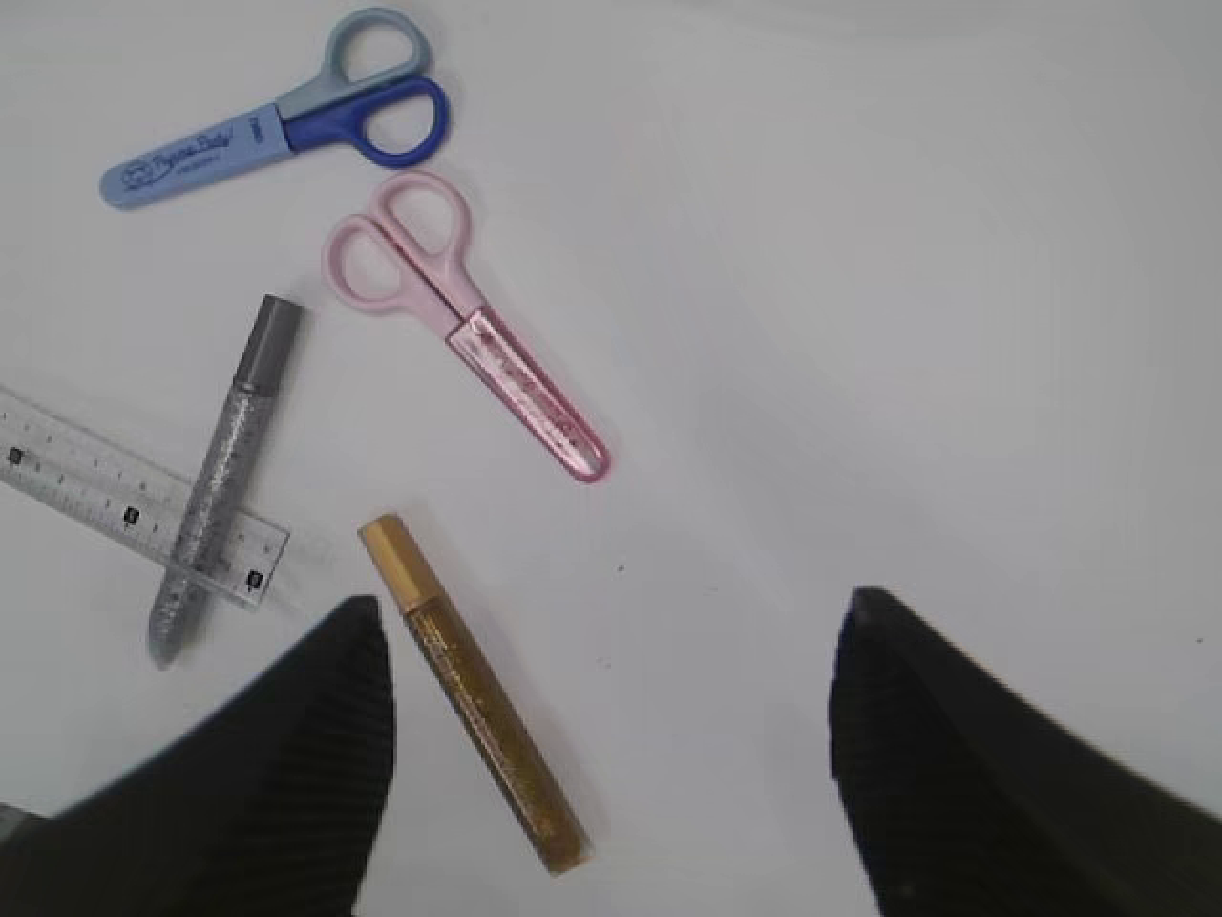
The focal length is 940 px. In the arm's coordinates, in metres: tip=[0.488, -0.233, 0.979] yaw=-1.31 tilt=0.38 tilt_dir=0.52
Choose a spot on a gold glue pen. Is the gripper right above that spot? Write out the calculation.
Gold glue pen: pixel (461, 667)
Spot straight below the gripper: (655, 464)
Gap right in the image ≈ -0.063 m
Gap up in the image ≈ -0.065 m
Image right, in the arm's axes = (cos(yaw), sin(yaw)) = (cos(-1.31), sin(-1.31)) = (0.258, -0.966)
Image up, in the arm's axes = (-sin(yaw), cos(yaw)) = (0.966, 0.258)
Move = gap right · image right + gap up · image up = -0.063 · (0.258, -0.966) + (-0.065) · (0.966, 0.258) = (-0.079, 0.044) m
New position = tip + move = (0.488, -0.233) + (-0.079, 0.044) = (0.409, -0.189) m
Length of the move = √((-0.079)² + 0.044²) = 0.090 m
Lined up (within 0.02 m)? 0.090 ≥ 0.02, so no
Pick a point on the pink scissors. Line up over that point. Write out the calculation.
Pink scissors: pixel (440, 295)
Spot straight below the gripper: (655, 464)
Gap right in the image ≈ -0.072 m
Gap up in the image ≈ 0.056 m
Image right, in the arm's axes = (cos(yaw), sin(yaw)) = (cos(-1.31), sin(-1.31)) = (0.258, -0.966)
Image up, in the arm's axes = (-sin(yaw), cos(yaw)) = (0.966, 0.258)
Move = gap right · image right + gap up · image up = -0.072 · (0.258, -0.966) + 0.056 · (0.966, 0.258) = (0.036, 0.084) m
New position = tip + move = (0.488, -0.233) + (0.036, 0.084) = (0.524, -0.149) m
Length of the move = √(0.036² + 0.084²) = 0.091 m
Already lined up (within 0.02 m)? 0.091 ≥ 0.02, so no
